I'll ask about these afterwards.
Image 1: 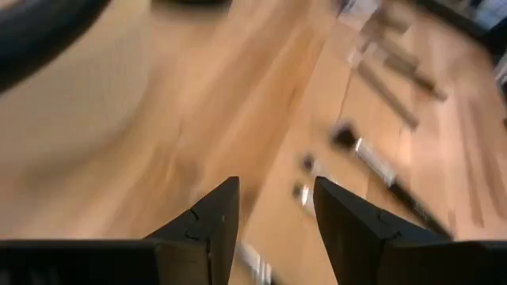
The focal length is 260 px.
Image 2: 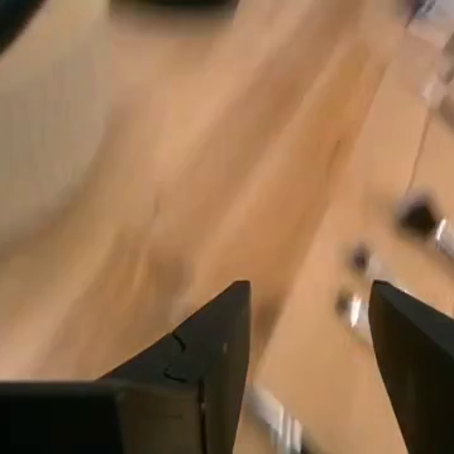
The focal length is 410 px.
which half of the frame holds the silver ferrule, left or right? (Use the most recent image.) right
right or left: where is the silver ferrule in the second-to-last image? right
